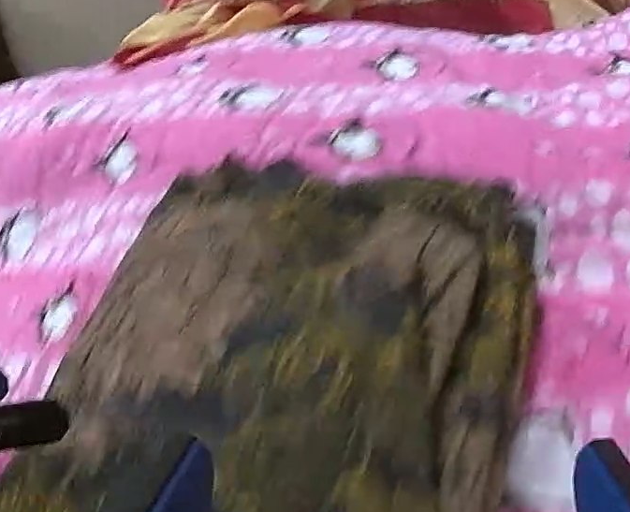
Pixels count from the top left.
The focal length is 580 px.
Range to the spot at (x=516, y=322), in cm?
22.6 cm.
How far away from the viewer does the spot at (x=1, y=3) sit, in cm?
The spot at (x=1, y=3) sits about 156.3 cm away.
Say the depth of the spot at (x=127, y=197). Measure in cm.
39.3 cm or so.
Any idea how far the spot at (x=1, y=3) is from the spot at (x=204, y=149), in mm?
1718 mm
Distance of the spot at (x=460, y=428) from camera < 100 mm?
No.
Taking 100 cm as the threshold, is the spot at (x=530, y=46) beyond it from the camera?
No.
